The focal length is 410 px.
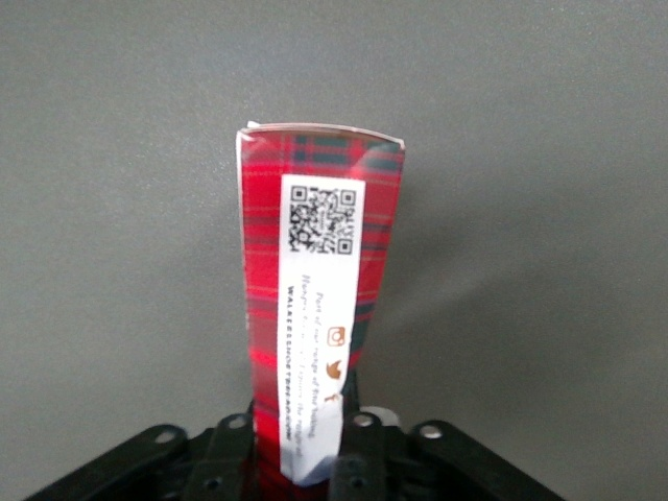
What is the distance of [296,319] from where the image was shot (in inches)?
4.22

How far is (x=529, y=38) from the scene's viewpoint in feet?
0.590

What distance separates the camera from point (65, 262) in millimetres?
197

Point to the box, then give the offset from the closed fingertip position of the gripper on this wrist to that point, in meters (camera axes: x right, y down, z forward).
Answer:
(312,239), offset (0.006, -0.057, -0.062)

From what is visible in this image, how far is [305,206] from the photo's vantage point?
100 mm

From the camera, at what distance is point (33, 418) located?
209mm

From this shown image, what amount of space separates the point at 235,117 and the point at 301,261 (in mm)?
112

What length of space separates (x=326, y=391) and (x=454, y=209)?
0.379 feet

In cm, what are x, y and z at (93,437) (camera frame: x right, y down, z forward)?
(-12.7, 9.5, 21.0)

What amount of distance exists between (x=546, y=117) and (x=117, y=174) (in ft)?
0.661

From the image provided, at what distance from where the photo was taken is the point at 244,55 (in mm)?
182

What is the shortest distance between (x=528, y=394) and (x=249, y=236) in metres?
0.175

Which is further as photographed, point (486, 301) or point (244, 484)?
point (486, 301)

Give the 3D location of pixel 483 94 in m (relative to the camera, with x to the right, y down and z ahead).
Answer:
(0.067, -0.074, 0.183)

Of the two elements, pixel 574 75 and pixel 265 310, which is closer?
pixel 265 310

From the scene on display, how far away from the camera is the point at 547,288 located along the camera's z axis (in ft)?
0.646

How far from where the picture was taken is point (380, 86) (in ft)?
0.601
